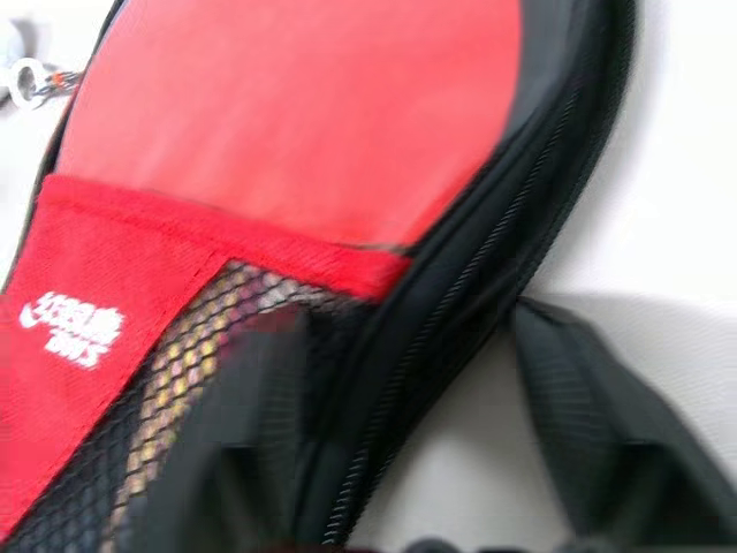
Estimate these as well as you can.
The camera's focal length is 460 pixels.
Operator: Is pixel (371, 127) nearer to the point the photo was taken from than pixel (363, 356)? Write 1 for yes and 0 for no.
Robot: 0
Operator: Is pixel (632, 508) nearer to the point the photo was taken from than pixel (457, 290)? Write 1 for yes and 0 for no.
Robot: 1
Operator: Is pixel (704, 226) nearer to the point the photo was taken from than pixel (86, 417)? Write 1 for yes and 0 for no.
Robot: 1
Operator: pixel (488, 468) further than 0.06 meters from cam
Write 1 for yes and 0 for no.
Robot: 1
